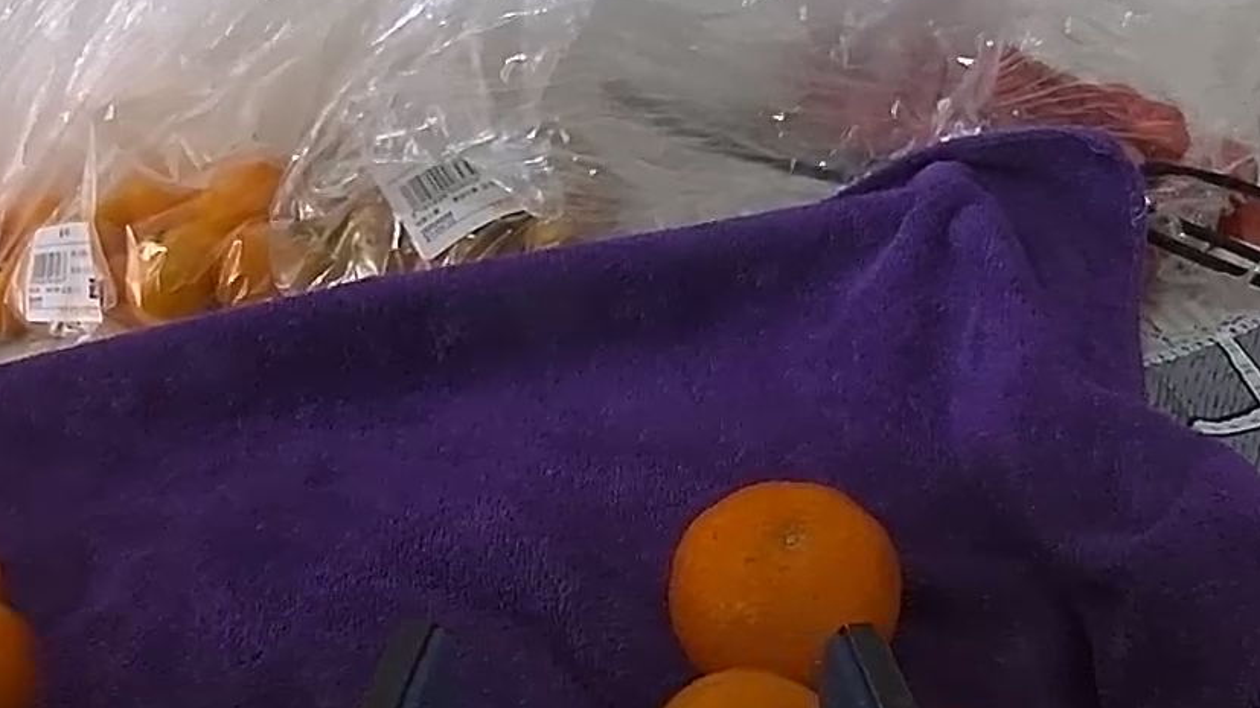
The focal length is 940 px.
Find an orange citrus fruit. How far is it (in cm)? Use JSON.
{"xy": [776, 568], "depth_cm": 15.0}
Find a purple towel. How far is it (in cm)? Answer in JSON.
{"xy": [218, 507], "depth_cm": 22.0}
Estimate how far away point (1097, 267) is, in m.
0.23
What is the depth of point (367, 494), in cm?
21.6
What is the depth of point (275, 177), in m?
0.31
